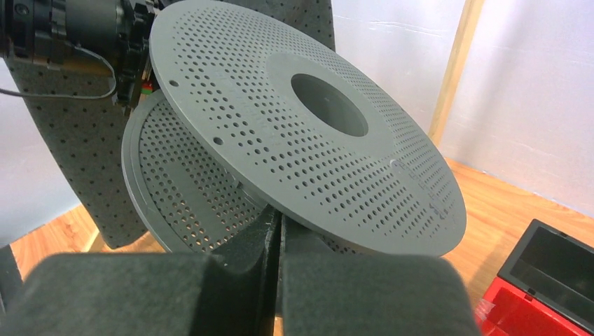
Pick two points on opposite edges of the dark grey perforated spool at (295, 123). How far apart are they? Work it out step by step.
Actual size ~ 17.5 cm
Edge pixels: (154, 22), (459, 240)
Apparent size = sqrt((459 - 154)**2 + (240 - 22)**2) = 375 px
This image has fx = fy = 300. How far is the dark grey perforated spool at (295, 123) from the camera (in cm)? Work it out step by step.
Depth = focal length * actual size / apparent size = 300 * 17.5 / 375 = 14.0 cm
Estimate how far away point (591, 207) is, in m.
0.494
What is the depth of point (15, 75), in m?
0.289
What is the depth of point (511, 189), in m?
0.556
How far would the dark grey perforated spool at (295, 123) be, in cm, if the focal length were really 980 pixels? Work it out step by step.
Depth = focal length * actual size / apparent size = 980 * 17.5 / 375 = 45.7 cm
